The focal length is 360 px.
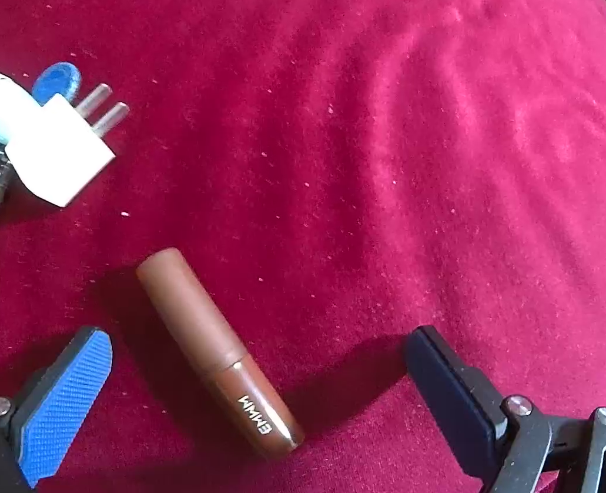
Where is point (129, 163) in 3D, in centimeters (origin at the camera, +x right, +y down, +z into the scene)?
(-6.3, -3.0, 11.9)

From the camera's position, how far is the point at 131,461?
101 mm

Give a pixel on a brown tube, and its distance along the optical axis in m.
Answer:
(217,355), 0.098 m

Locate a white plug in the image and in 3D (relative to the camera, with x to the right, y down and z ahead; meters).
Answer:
(62,158), at (-0.078, -0.028, 0.095)

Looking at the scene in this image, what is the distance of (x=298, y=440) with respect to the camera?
9.8cm

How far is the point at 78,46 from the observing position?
124mm

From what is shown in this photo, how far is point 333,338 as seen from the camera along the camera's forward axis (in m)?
0.12

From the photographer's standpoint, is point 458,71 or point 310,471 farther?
point 458,71

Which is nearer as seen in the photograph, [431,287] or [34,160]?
[34,160]

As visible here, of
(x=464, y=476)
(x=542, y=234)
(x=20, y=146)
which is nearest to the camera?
(x=20, y=146)

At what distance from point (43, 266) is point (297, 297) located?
0.10 m

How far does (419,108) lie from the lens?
138 mm

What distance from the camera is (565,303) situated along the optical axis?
13.3cm

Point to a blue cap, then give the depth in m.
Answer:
(56, 82), 0.116 m

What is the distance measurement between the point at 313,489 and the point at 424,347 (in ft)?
0.21

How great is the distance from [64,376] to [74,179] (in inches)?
2.70

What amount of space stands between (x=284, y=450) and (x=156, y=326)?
5.8cm

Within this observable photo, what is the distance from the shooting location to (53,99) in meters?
0.10

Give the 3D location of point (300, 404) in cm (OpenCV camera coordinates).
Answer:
(0.0, 5.3, 11.3)

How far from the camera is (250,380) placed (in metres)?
0.10
